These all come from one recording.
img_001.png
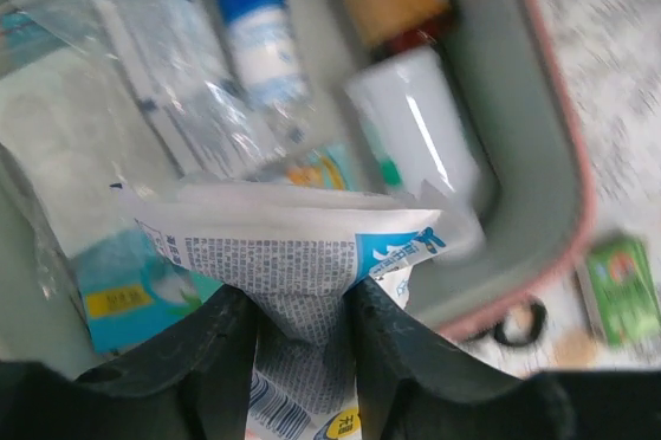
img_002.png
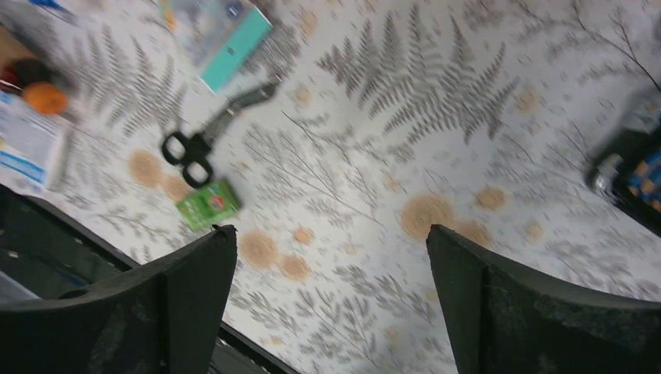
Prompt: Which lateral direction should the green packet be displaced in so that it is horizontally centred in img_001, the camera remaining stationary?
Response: left

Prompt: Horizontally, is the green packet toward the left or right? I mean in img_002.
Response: left

